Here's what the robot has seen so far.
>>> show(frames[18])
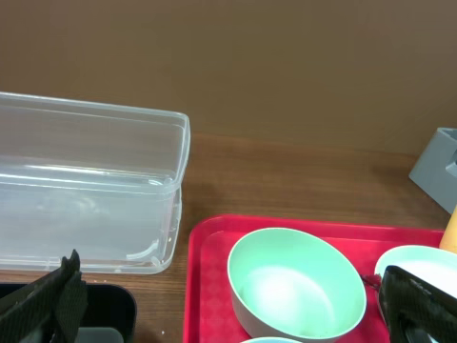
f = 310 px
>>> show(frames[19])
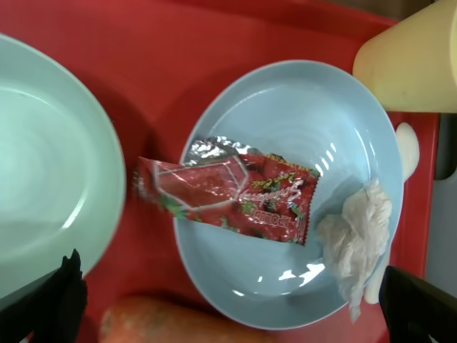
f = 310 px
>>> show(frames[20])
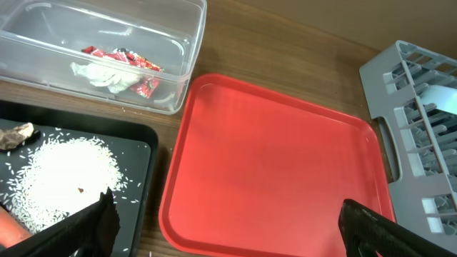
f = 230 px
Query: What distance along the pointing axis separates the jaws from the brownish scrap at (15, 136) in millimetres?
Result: 189 millimeters.
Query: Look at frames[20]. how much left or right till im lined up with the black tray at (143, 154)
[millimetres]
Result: Left by 128 millimeters.
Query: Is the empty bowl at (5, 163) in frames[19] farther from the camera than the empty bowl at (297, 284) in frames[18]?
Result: No.
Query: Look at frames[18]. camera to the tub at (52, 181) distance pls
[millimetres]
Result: 243 millimeters.
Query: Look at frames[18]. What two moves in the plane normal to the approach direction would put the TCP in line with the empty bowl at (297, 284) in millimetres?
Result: Right by 66 millimeters; down by 169 millimeters.
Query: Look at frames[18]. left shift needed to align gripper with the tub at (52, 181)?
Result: Yes.
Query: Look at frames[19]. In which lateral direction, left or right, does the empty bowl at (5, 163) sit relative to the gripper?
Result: Left.
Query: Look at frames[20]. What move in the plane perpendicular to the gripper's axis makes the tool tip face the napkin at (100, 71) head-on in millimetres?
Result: Left by 180 millimeters; up by 3 millimeters.
